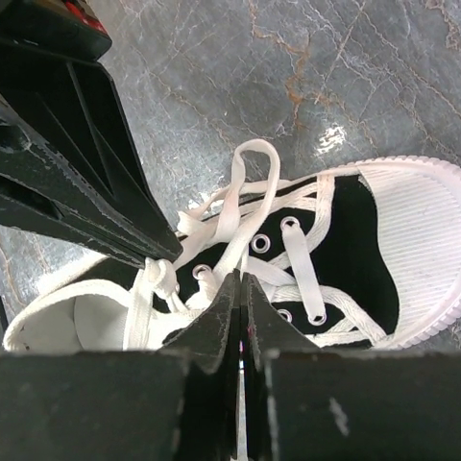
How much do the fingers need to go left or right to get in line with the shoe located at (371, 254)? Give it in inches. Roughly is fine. It comes to 2 inches to the right.
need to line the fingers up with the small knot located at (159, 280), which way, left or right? The answer is left.
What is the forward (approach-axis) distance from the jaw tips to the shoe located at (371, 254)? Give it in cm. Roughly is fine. Estimated 2 centimetres.
